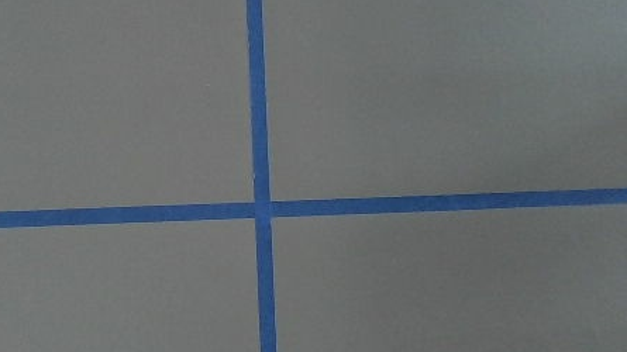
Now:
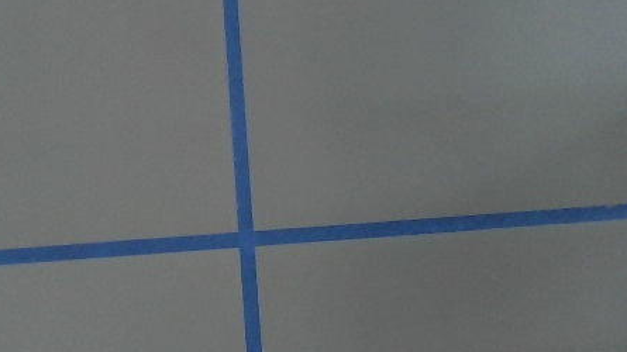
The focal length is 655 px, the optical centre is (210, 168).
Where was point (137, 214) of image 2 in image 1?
[150, 181]
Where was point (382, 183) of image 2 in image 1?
[404, 157]
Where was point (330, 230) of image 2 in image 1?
[349, 203]
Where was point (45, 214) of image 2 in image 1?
[55, 178]
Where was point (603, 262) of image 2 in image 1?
[626, 244]
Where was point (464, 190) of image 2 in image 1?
[488, 167]
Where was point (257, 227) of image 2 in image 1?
[273, 197]
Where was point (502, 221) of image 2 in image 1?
[525, 200]
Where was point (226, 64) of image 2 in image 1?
[247, 27]
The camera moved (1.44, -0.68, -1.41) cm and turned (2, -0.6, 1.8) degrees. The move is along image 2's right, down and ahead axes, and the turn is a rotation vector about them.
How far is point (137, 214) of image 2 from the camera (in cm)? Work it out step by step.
In image 1: (150, 181)
Lens distortion: small
With the camera's turn undone = (150, 181) rotated by (-2, 0.6, -1.8) degrees = (158, 206)
Shift in x = 158 - 137 = 21 px
Pixels from centre = 158 - 210 = -52 px
Depth = (focal length * move right - pixels from centre * move ahead) / shift = (655 * 1.44 - (-52) * (-1.41)) / 21 = (943.2 - 73.32) / 21 = 869.88 / 21 = 41.4 cm
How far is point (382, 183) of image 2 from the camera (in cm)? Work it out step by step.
In image 1: (404, 157)
Lens distortion: small
With the camera's turn undone = (404, 157) rotated by (-2, 0.6, -1.8) degrees = (411, 174)
Shift in x = 411 - 382 = 29 px
Pixels from centre = 411 - 210 = 201 px
Depth = (focal length * move right - pixels from centre * move ahead) / shift = (655 * 1.44 - 201 * (-1.41)) / 29 = (943.2 - (-283.41)) / 29 = 1226.61 / 29 = 42.3 cm
